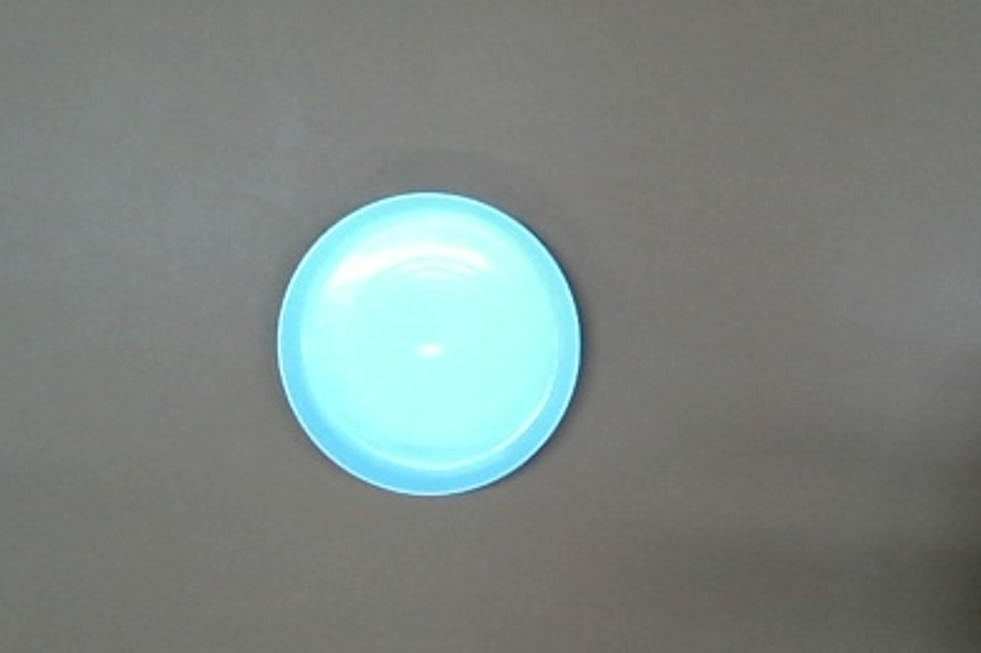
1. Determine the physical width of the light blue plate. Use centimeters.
~18.5cm.
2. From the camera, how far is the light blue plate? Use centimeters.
~60.6cm.
